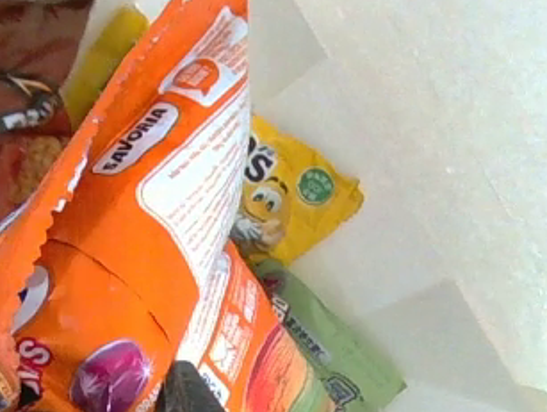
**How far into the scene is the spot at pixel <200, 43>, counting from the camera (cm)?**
16.3 cm.

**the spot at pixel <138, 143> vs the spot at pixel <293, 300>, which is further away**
The spot at pixel <293, 300>.

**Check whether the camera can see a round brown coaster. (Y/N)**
N.

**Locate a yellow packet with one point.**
<305, 200>

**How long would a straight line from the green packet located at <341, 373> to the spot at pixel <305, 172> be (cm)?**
9.5 cm.

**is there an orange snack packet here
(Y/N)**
Y.

